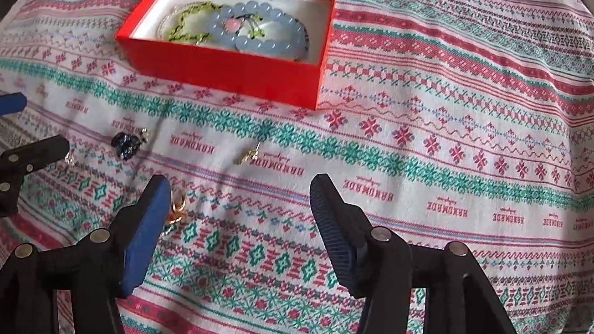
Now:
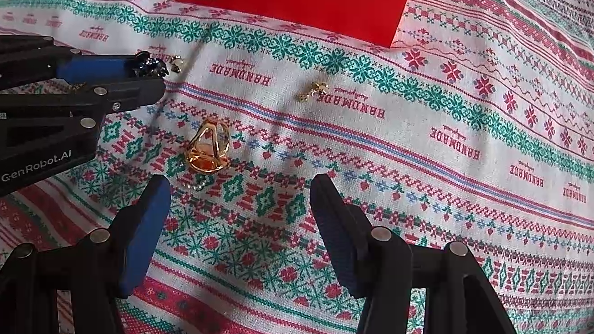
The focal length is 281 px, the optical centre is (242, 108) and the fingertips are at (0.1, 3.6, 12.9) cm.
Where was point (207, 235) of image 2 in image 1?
[173, 266]
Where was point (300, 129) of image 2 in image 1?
[238, 187]
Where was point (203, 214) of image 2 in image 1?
[169, 252]
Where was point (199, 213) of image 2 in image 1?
[167, 251]
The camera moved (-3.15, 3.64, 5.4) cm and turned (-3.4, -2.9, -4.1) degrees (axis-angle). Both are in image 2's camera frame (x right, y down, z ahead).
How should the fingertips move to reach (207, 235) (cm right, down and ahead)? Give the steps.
Same point in image 1: (173, 266)
Lens distortion: too large to triangulate
Estimated depth ≈ 13.7 cm
Right of the camera ≈ -1.9 cm
Down from the camera ≈ 6.7 cm
From the fingertips = (right, down, depth) − fingertips = (-1.9, 6.7, 13.7) − (0.1, 3.6, 12.9) = (-2.0, 3.1, 0.8) cm
Between the fingers? no
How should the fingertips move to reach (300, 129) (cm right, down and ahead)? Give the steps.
Same point in image 1: (238, 187)
Lens distortion: small
Corrected for the turn = (238, 187) rotated by (3.4, 2.9, 4.1) degrees = (247, 169)
Disparity in x = 247 − 300 = -53 px
Pixels from centre = 247 − 242 = 5 px
Depth = (focal length × move right − pixels from centre × move ahead) / disparity = (281 × (-3.15) − 5 × 5.4) / (-53) = (-885.15 − 27) / (-53) = -912.15 / (-53) = 17.2 cm
Right of the camera = (x − centre x) × depth / focal length = (300 − 242) × 17.2 / 281 = 3.6 cm
Down from the camera = (y − centre y) × depth / focal length = (129 − 108) × 17.2 / 281 = 1.3 cm
From the fingertips = (right, down, depth) − fingertips = (3.6, 1.3, 17.2) − (0.1, 3.6, 12.9) = (3.5, -2.3, 4.3) cm
Between the fingers? no
